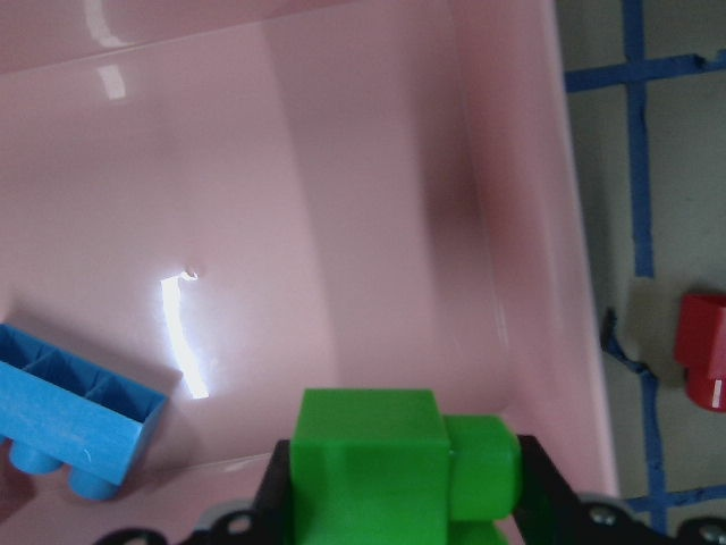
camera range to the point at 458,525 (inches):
5
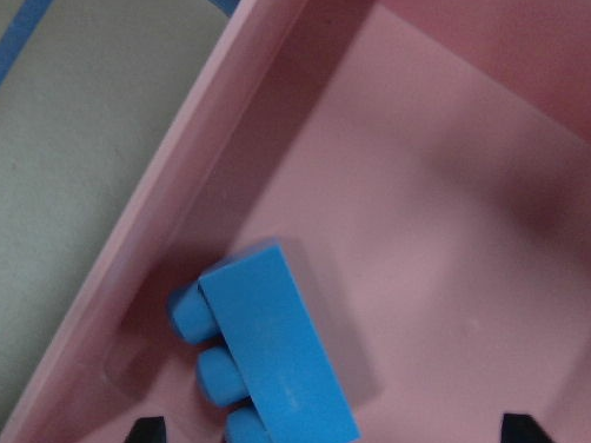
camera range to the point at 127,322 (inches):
10
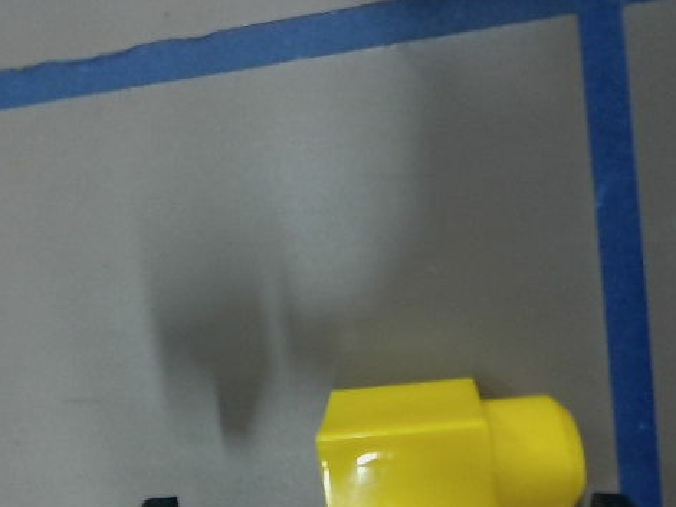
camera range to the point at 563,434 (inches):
6
